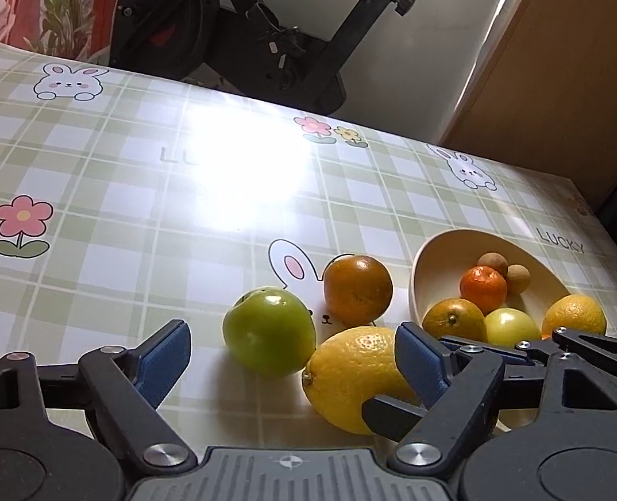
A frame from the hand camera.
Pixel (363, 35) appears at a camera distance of 90.4 cm.
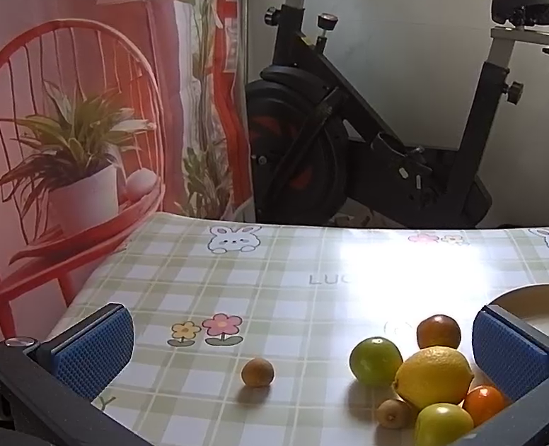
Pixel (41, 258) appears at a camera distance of 75.0 cm.
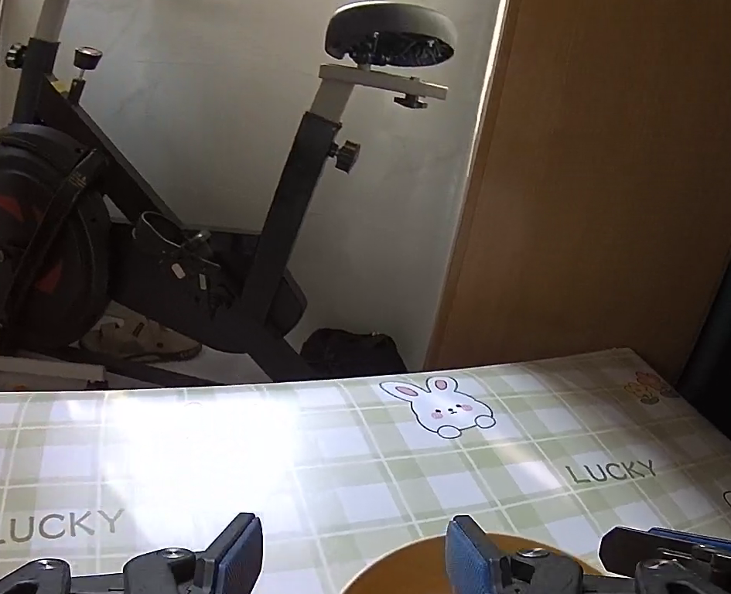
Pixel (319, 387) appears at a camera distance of 46.7 cm.
